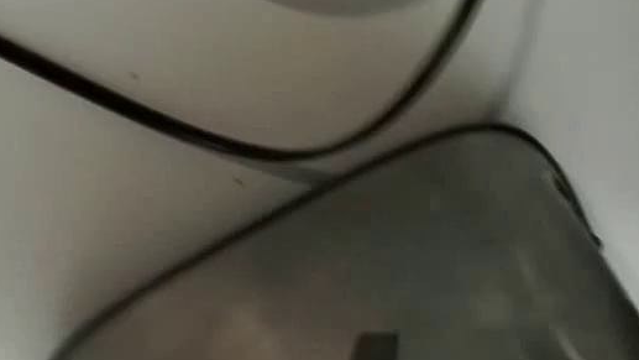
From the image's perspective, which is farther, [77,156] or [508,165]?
[77,156]

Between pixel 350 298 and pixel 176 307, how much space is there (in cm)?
9.1

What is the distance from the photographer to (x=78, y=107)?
398mm

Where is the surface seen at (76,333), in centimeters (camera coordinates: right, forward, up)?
(-11.0, 43.9, -7.2)

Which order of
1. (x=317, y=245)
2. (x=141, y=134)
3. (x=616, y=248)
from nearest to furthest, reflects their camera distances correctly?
(x=317, y=245) < (x=141, y=134) < (x=616, y=248)

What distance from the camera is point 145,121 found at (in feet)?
1.318

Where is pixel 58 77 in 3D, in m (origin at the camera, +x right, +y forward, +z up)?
(-0.102, 0.392, 0.040)

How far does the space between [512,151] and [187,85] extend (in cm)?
14.0

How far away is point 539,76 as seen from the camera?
414 millimetres

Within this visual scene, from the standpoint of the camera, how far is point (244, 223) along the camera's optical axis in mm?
427

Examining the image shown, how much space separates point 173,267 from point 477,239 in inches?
6.28

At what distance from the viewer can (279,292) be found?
0.356m

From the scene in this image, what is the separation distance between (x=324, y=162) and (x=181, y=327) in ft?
0.324

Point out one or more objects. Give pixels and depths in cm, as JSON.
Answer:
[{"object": "toaster", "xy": [370, 296], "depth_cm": 32.8}]

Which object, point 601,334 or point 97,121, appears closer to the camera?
point 601,334

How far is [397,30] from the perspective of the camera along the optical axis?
39.8 cm

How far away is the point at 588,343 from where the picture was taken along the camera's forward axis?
272 mm

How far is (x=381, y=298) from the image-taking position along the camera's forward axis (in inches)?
12.72
